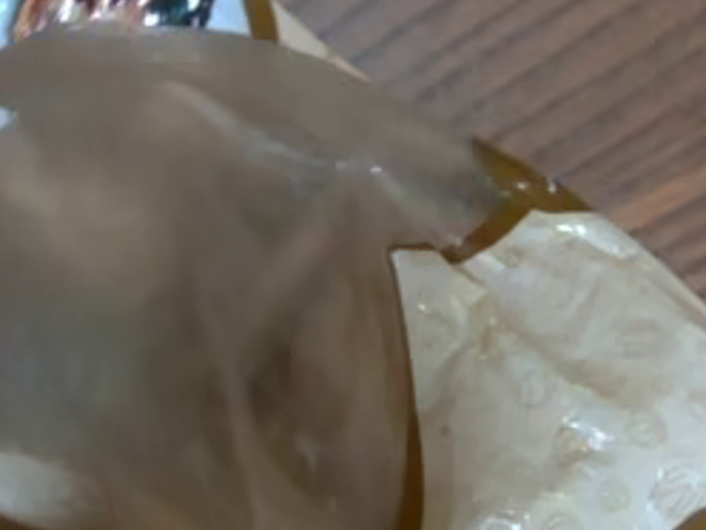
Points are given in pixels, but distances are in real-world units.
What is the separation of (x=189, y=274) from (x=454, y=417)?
57mm

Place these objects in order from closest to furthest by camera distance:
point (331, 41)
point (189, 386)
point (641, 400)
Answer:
point (189, 386) → point (641, 400) → point (331, 41)

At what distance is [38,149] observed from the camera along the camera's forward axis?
16.7 centimetres

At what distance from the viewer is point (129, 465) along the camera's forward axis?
16.0 centimetres

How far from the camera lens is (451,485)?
6.91 inches

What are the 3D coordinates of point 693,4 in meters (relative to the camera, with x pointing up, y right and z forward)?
(0.063, 0.082, 0.234)

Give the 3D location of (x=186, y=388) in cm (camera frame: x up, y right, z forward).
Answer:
(-2.2, -3.0, 16.2)

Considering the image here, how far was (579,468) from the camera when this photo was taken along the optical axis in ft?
0.592

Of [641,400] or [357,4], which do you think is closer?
[641,400]

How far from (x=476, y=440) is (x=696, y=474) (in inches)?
1.77

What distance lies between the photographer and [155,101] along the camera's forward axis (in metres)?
0.171

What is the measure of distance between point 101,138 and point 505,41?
107 mm

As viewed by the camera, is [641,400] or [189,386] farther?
[641,400]

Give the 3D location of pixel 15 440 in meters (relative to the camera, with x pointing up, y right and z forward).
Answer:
(-0.031, -0.059, 0.157)

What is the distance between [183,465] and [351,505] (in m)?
0.032

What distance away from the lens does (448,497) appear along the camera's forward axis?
175mm

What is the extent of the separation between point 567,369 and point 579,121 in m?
0.074

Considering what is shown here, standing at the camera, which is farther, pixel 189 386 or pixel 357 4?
pixel 357 4

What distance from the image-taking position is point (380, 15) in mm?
227

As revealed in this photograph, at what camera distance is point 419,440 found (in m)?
0.175

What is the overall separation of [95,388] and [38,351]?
0.012m

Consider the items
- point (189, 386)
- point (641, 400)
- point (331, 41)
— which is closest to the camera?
point (189, 386)

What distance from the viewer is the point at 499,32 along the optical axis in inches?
9.02
